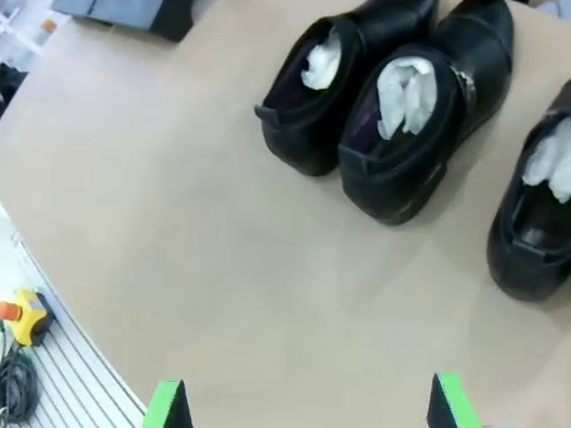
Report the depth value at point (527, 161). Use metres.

0.296 m

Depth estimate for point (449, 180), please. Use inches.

15.4 in

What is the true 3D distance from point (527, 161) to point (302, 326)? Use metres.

0.238 m

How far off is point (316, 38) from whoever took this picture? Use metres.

0.417 m

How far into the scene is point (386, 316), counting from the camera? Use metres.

0.373 m

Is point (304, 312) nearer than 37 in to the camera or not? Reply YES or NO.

YES

